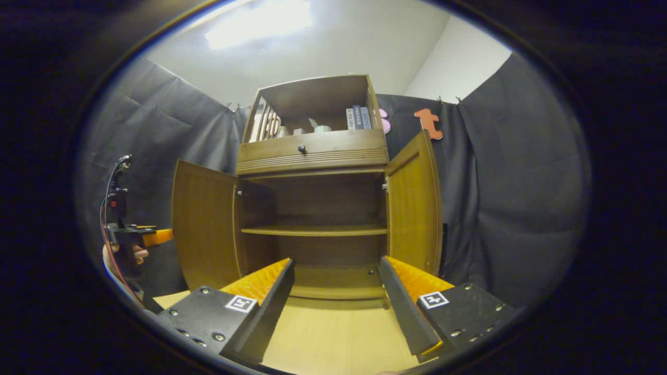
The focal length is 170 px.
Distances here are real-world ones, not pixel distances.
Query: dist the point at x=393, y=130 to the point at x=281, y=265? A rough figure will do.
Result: around 113 cm
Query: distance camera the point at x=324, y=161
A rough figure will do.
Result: around 55 cm
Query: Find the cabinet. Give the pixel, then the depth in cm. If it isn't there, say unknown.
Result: x=318, y=198, 90 cm
